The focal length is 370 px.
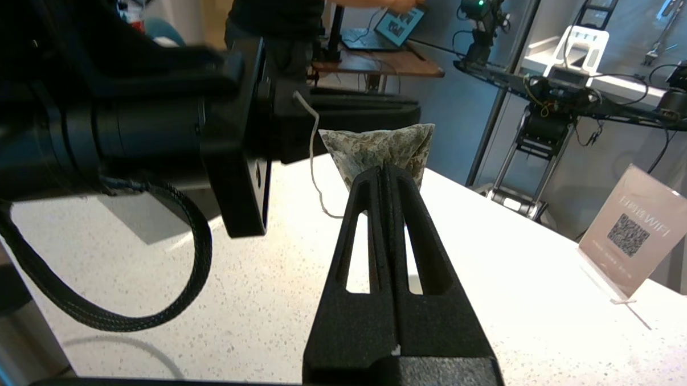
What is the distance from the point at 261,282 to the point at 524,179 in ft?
4.586

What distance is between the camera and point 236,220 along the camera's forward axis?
6.56 inches

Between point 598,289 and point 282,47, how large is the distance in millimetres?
1153

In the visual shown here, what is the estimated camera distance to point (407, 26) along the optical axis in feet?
5.129

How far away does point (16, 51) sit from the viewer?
148 millimetres

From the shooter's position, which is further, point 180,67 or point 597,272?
point 597,272

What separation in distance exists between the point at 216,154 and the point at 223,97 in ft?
0.118

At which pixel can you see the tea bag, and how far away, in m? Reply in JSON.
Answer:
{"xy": [379, 150], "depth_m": 0.132}

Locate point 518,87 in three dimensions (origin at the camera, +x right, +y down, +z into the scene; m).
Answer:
(0.634, -0.384, 1.326)

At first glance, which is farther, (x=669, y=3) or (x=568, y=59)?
(x=669, y=3)

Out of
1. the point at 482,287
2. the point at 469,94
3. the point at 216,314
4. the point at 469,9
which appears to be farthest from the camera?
the point at 469,94

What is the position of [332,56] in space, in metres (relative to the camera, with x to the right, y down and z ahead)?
(-0.044, -0.505, 1.356)

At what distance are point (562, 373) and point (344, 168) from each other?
0.411 meters

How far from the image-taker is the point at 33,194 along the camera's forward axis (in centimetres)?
17.6

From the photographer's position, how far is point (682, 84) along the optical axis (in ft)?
3.759

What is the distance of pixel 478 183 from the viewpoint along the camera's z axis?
1999 millimetres

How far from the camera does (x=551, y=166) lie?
1.329 metres

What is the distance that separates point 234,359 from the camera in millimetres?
377
